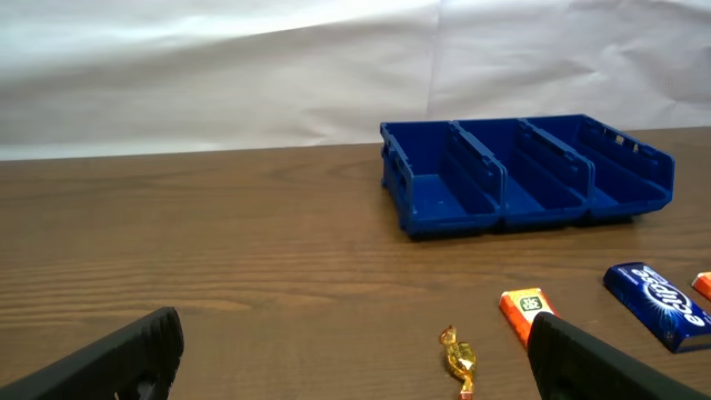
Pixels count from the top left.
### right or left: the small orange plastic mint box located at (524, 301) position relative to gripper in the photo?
Right.

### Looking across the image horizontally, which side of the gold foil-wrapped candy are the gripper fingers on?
Left.

